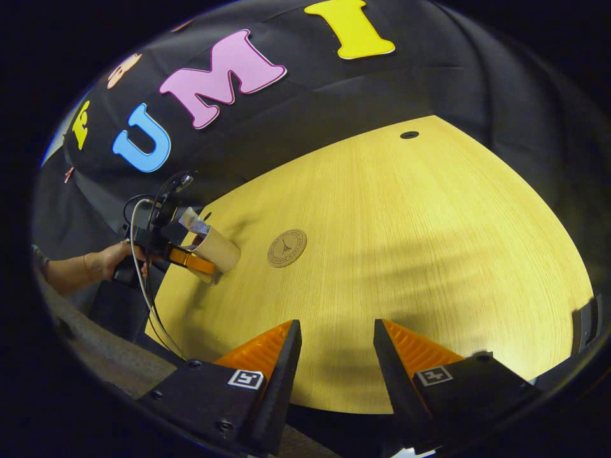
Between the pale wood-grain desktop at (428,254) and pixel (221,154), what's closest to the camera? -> the pale wood-grain desktop at (428,254)
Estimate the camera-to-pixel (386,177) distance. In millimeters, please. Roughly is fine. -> about 386 millimeters
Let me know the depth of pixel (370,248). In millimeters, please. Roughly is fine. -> about 292 millimeters
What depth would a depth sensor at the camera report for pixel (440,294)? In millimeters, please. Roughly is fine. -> about 183 millimeters
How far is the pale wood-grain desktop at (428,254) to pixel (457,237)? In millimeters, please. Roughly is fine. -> about 51 millimeters
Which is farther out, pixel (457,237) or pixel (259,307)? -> pixel (259,307)
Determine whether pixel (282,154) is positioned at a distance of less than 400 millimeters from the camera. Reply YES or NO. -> NO
